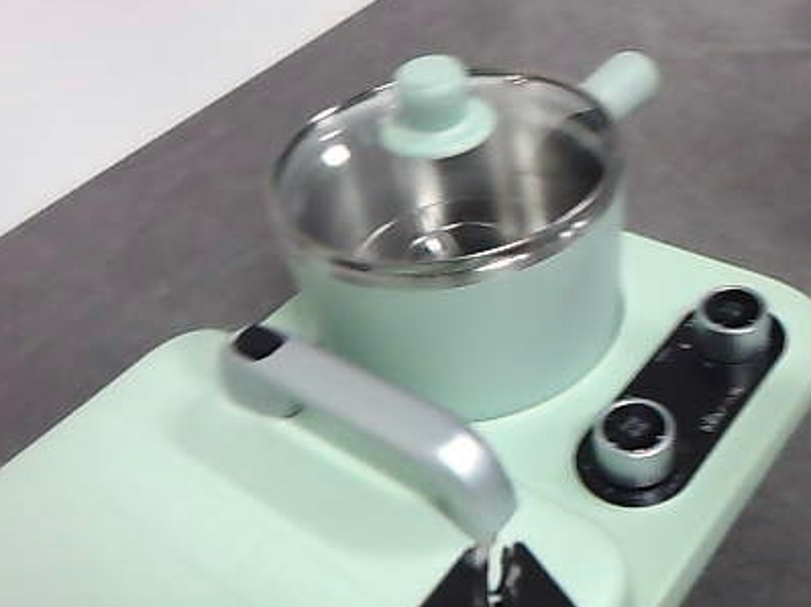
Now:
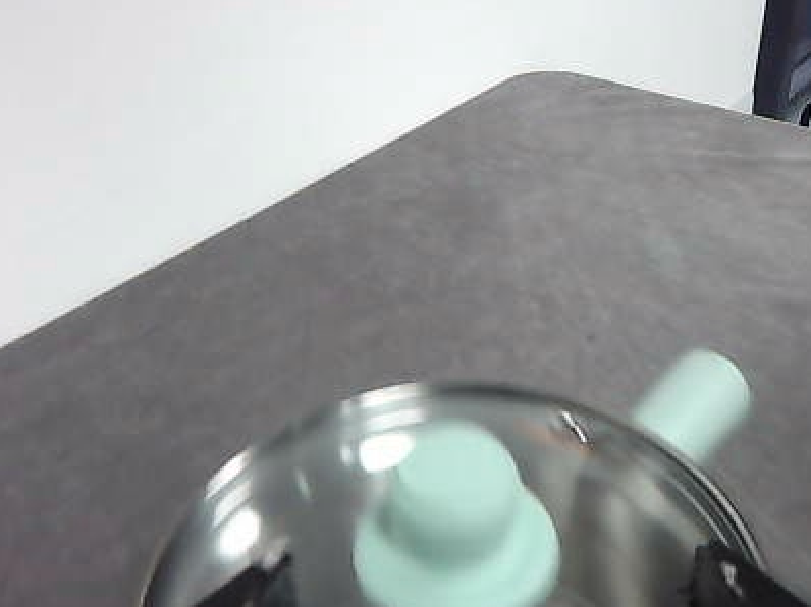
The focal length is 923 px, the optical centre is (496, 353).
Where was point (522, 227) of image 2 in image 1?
[532, 22]
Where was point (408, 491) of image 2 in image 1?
[401, 87]
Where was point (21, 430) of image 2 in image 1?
[169, 193]
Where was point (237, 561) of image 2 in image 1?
[318, 168]
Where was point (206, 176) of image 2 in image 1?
[277, 5]
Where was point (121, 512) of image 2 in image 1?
[246, 232]
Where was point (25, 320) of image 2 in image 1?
[158, 125]
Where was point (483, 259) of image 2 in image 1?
[500, 49]
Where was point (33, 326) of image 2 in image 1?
[164, 130]
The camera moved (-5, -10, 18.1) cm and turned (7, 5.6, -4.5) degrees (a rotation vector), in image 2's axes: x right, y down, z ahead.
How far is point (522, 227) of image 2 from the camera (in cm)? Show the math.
In image 1: (532, 22)
Lens distortion: small
Without the rotation = (532, 22) rotated by (-7, -5.6, 4.5) degrees = (463, 145)
Parallax in y = 145 - 227 = -82 px
Pixels from centre = 145 - 353 = -208 px
Depth = (focal length · move down - pixels from centre · move ahead) / parallax = (923 · (-10) - (-208) · 18.1) / (-82) = (-9230 - (-3764.8)) / (-82) = -5465.2 / (-82) = 66.6 cm
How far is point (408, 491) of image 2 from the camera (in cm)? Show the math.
In image 1: (401, 87)
Lens distortion: small
Without the rotation = (401, 87) rotated by (-7, -5.6, 4.5) degrees = (329, 193)
Parallax in y = 193 - 491 = -298 px
Pixels from centre = 193 - 353 = -160 px
Depth = (focal length · move down - pixels from centre · move ahead) / parallax = (923 · (-10) - (-160) · 18.1) / (-298) = (-9230 - (-2896)) / (-298) = -6334 / (-298) = 21.3 cm
